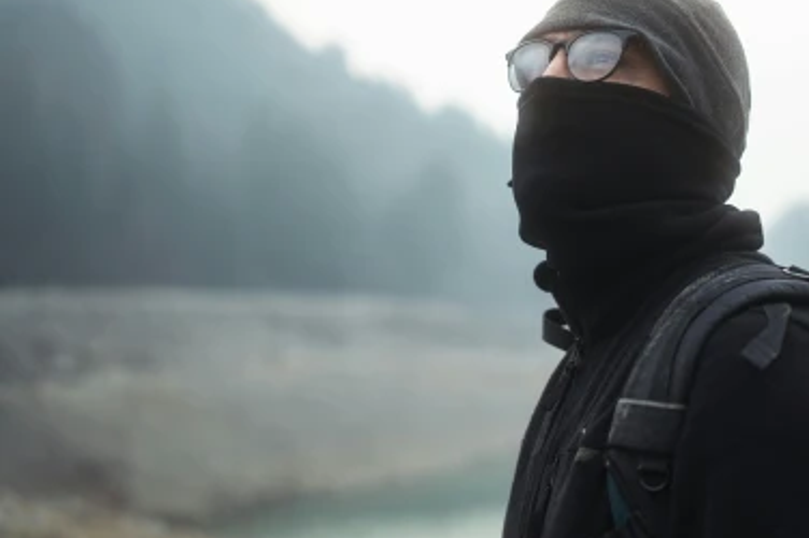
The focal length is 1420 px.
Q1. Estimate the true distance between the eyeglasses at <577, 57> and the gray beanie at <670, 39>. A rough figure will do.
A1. 78 mm

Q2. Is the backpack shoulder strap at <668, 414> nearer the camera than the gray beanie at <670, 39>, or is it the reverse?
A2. the backpack shoulder strap

